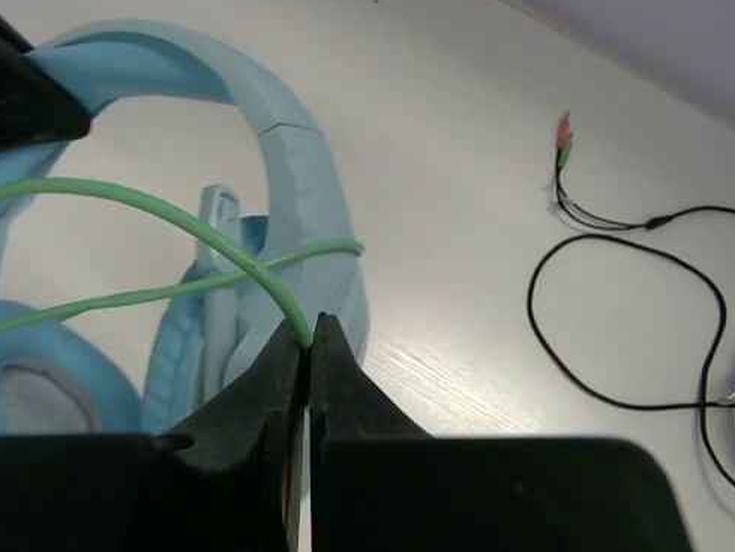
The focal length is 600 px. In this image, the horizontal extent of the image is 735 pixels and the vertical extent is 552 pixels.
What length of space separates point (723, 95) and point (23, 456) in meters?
0.764

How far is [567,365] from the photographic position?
0.542 meters

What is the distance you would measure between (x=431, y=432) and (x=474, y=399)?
4.8cm

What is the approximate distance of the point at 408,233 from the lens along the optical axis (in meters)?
0.562

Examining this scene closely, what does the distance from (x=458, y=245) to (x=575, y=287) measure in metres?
0.116

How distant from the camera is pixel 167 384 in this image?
182 mm

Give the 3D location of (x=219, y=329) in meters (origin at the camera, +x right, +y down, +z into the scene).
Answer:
(-0.045, 0.016, 0.179)

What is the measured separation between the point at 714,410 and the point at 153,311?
50.3cm

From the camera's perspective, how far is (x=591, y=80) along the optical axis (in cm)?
65.5

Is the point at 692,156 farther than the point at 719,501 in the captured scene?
Yes

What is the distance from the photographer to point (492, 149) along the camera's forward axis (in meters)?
0.606

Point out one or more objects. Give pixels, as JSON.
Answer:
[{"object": "thin pale green cable", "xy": [105, 195]}, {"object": "band", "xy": [285, 141]}, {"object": "black cable", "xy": [630, 323]}]

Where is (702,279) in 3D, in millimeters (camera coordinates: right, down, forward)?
(324, 3, 590)

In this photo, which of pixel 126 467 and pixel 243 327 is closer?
pixel 126 467

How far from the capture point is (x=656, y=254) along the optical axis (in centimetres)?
59.2

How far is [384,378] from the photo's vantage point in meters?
0.514

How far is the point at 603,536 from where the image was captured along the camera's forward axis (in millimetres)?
31

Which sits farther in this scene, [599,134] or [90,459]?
[599,134]
